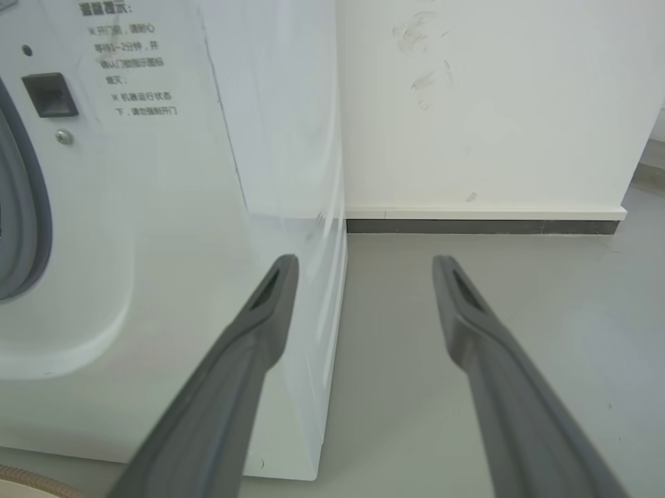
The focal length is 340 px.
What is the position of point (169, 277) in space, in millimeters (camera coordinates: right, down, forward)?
(-106, 19, 232)

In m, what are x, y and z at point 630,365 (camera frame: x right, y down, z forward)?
(0.509, 0.201, 0.536)

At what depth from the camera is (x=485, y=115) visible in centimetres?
71.4

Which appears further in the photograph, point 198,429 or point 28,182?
point 28,182

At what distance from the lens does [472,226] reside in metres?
0.866

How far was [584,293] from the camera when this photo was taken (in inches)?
26.76

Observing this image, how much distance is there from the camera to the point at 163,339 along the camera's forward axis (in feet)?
0.904

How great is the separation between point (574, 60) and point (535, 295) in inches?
19.03

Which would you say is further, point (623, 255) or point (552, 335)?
point (623, 255)

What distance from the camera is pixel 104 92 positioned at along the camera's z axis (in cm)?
16.1

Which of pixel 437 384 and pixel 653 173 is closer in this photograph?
pixel 437 384

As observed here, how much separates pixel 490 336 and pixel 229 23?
181 mm

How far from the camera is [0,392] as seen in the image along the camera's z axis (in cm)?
37.4

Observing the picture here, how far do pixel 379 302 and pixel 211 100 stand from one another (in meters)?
0.605

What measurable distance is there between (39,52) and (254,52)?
0.107 meters

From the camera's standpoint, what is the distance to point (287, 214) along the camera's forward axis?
0.278 meters

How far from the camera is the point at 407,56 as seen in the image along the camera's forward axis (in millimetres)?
676

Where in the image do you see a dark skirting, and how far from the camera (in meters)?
(479,225), 0.861 meters
